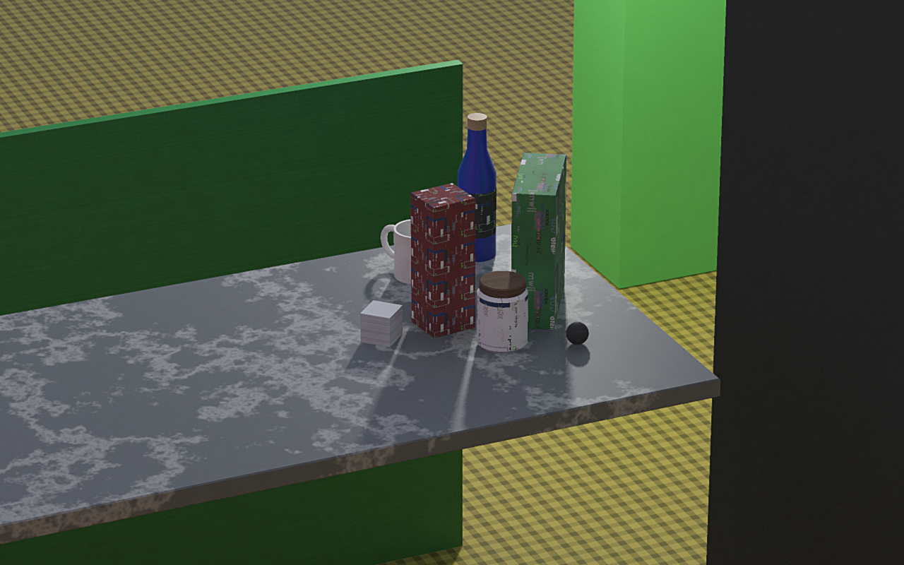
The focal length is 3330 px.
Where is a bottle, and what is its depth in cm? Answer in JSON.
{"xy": [480, 186], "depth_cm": 511.8}
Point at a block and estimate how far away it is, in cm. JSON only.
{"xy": [381, 323], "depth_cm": 488.5}
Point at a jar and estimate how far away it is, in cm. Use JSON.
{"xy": [502, 312], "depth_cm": 484.2}
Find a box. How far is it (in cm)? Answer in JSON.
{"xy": [540, 234], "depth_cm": 488.7}
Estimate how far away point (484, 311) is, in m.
4.85
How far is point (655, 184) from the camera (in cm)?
681.3
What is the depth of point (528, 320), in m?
4.95
